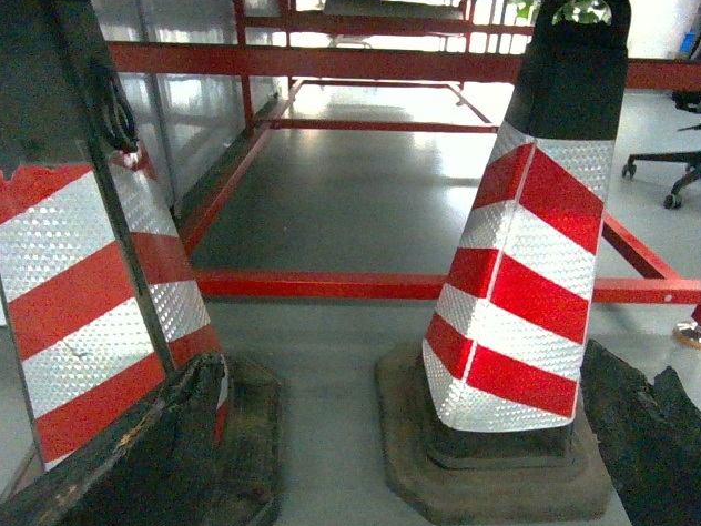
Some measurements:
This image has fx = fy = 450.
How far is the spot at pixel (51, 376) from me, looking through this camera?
0.479 m
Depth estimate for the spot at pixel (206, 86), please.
1.616 m
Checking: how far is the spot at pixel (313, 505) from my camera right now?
0.655 m
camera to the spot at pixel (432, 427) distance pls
0.691 m
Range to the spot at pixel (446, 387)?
0.638 m
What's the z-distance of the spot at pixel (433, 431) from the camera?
0.687 m
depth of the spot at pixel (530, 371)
0.602 m
